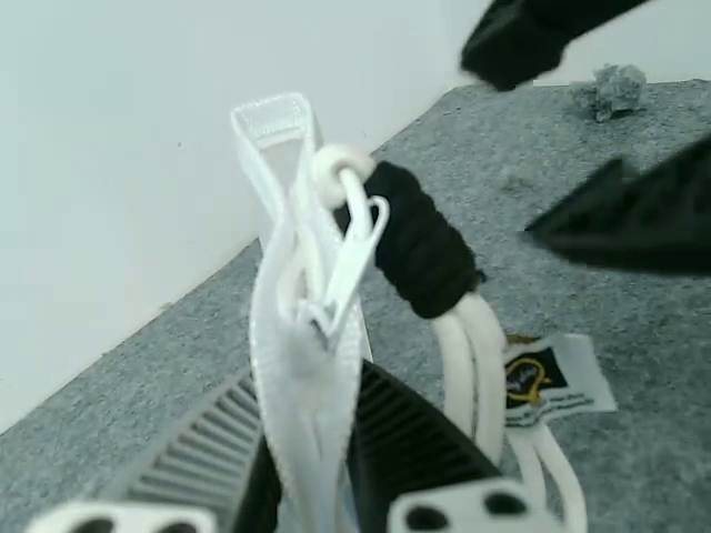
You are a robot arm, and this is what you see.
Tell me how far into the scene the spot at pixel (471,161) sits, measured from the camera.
495 millimetres.
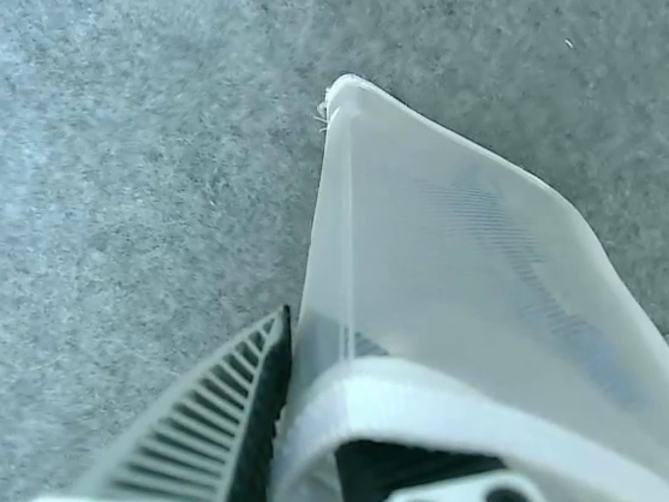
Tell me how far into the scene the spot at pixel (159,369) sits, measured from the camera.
252 millimetres.
